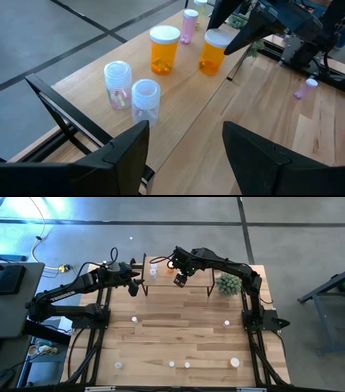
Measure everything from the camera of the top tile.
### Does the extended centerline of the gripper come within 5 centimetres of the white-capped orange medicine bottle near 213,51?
No

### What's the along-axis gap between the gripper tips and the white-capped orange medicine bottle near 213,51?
192 millimetres more.

